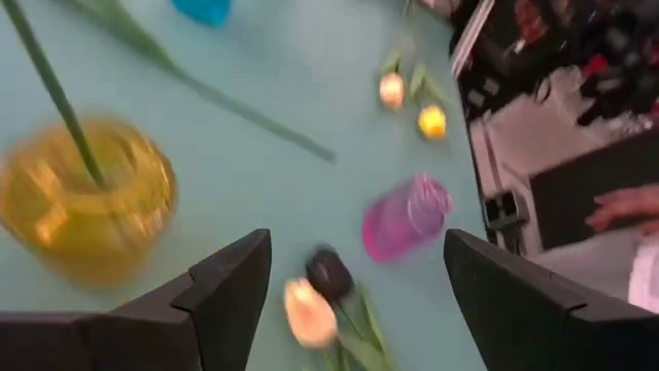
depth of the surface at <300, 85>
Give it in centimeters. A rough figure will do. Its depth is about 39 centimeters.
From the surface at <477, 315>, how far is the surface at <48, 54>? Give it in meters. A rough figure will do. Estimated: 0.33 meters.
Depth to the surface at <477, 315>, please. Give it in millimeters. Close to 87 millimeters.
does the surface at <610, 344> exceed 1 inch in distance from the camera yes
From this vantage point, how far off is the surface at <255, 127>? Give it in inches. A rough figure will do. It's 13 inches away.
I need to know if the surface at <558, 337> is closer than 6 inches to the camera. yes
